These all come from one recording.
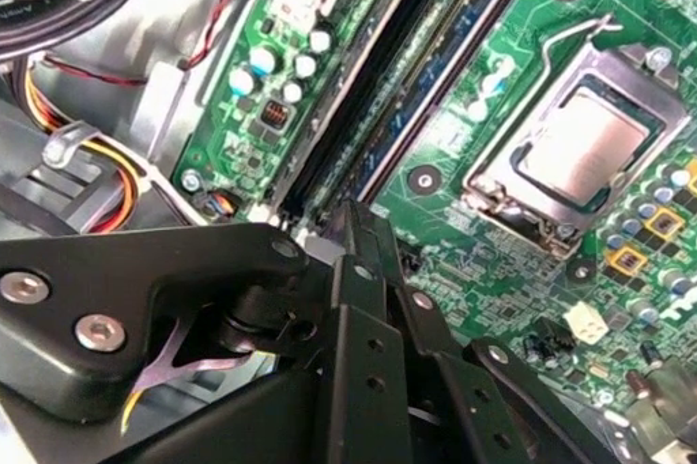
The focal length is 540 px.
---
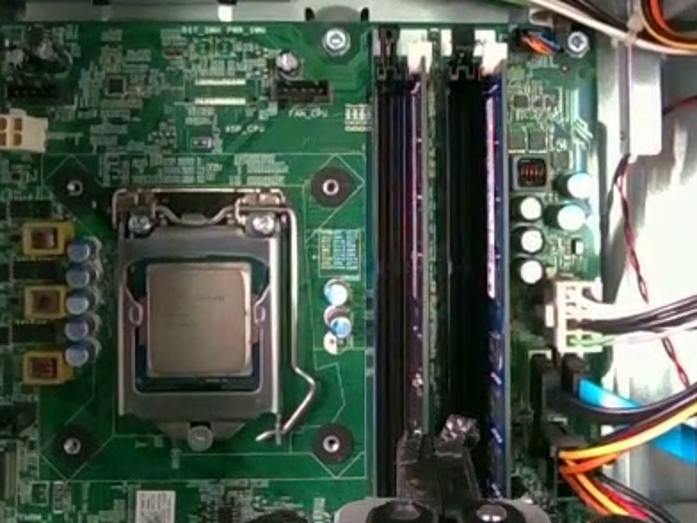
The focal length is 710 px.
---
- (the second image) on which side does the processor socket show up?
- left
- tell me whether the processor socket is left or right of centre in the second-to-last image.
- right
